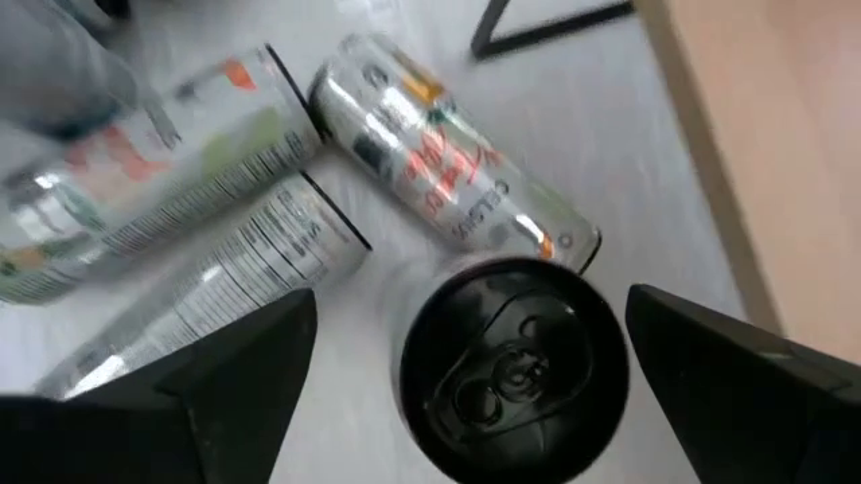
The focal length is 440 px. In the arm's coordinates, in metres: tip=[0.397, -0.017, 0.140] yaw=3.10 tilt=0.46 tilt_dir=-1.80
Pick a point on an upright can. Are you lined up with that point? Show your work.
Upright can: at (511, 362)
Where the gripper would land: (470, 313)
Offset right in the picture ≈ 0.008 m
Offset up in the picture ≈ -0.011 m
Picture right, in the arm's axes = (cos(yaw), sin(yaw)) = (cos(3.10), sin(3.10)) = (-0.999, 0.042)
Picture up, in the arm's axes = (-sin(yaw), cos(yaw)) = (-0.042, -0.999)
Move = offset right × picture right + offset up × picture up = 0.008 × (-0.999, 0.042) + (-0.011) × (-0.042, -0.999) = (-0.008, 0.011) m
Target = tip + move = (0.397, -0.017) + (-0.008, 0.011) = (0.389, -0.006) m
Distance to move = √((-0.008)² + 0.011²) = 0.014 m
Lined up (within 0.02 m)? 0.014 < 0.02, so yes
